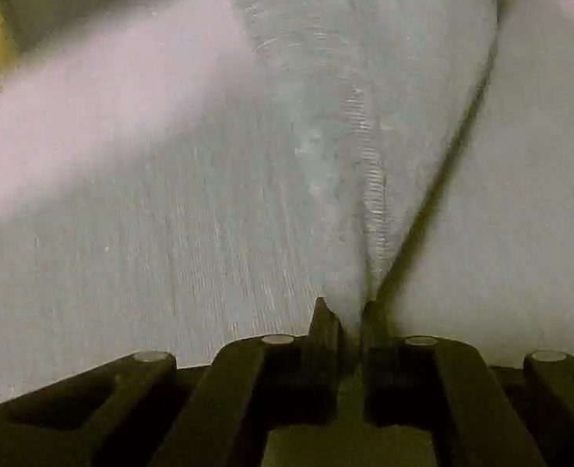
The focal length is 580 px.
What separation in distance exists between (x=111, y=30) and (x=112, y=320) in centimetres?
26.1

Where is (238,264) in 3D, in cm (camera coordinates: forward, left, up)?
(27.2, 2.3, -1.5)

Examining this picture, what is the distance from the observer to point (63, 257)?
294 millimetres

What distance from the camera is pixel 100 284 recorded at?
0.278 m

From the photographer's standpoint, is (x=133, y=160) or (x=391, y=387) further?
(x=133, y=160)

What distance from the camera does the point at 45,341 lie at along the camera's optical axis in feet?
0.848

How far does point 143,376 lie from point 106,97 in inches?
12.70

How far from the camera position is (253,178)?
301 millimetres

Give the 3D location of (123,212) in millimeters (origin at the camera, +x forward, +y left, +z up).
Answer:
(306, 89, 10)

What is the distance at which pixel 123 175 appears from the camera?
1.064 ft

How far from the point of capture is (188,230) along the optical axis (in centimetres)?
29.1

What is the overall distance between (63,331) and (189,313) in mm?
65

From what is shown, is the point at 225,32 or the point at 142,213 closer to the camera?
the point at 142,213

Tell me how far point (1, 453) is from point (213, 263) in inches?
8.35

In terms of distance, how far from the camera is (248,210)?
11.46 inches

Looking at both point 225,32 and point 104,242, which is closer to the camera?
point 104,242

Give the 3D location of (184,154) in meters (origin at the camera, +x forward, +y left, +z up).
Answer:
(0.323, 0.058, 0.044)

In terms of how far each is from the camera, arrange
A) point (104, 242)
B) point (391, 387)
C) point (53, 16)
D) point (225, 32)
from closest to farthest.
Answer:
1. point (391, 387)
2. point (104, 242)
3. point (225, 32)
4. point (53, 16)

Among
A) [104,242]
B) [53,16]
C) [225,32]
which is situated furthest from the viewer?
[53,16]

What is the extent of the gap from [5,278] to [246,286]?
0.137 m

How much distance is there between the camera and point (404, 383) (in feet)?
0.310

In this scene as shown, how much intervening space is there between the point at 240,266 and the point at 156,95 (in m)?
0.152

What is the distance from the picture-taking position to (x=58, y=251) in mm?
297
